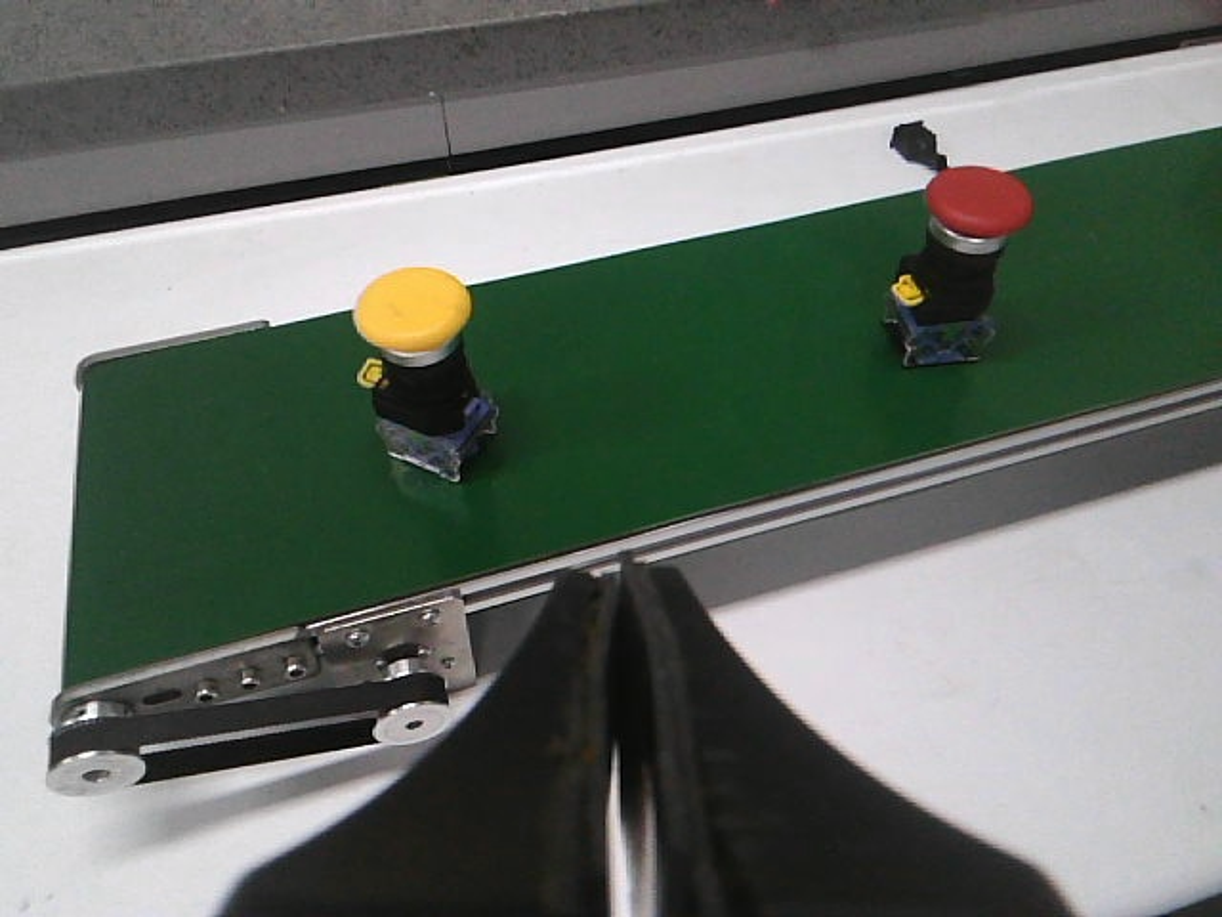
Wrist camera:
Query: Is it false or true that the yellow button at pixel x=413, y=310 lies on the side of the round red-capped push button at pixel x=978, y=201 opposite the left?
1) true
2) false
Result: 2
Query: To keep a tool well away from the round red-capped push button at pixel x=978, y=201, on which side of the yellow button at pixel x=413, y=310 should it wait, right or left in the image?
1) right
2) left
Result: 2
